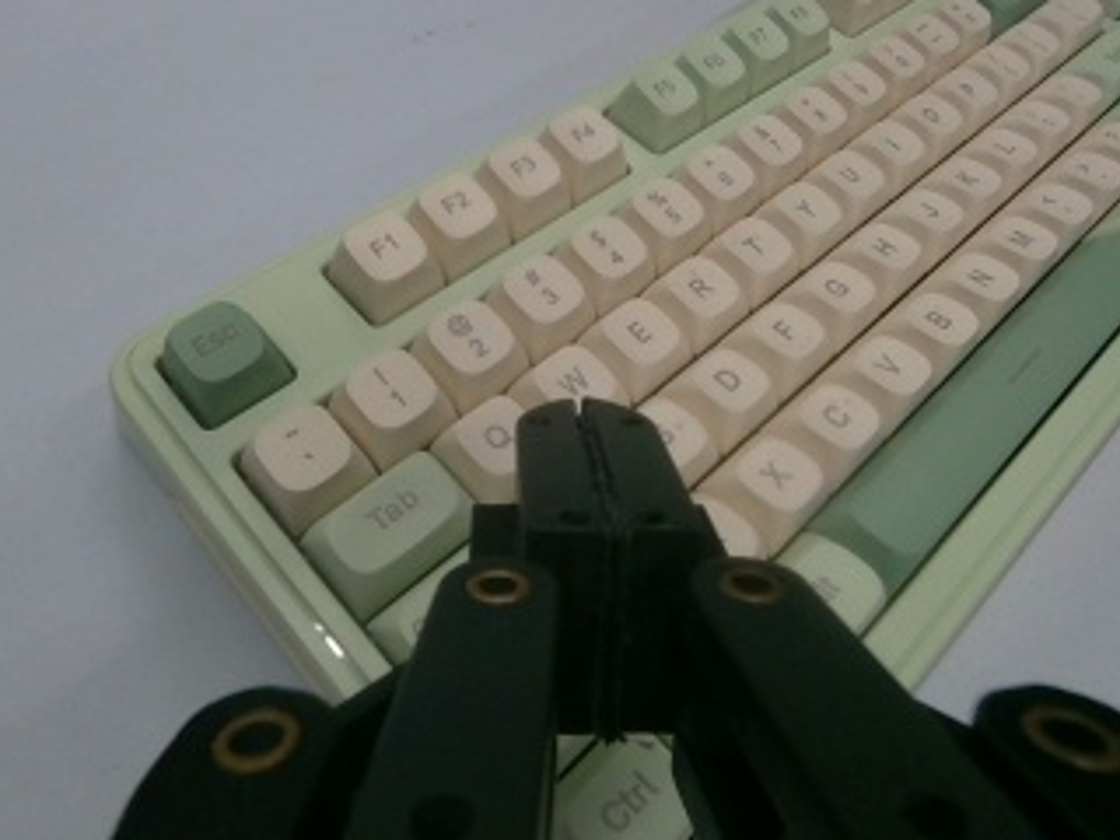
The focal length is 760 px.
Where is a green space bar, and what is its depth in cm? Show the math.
Position in the image: (897, 509)
Endpoints: (955, 374), (1024, 438)
Size in the image = sqrt((1024 - 955)**2 + (438 - 374)**2) = 94 px
Real size ~ 1.7 cm
Depth = focal length * real size / size in the image = 760 * 1.7 / 94 = 13.7 cm
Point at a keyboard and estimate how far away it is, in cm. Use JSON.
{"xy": [855, 243], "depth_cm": 16.9}
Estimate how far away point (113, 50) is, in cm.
25.0
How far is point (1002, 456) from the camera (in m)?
0.142
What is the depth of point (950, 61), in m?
0.210
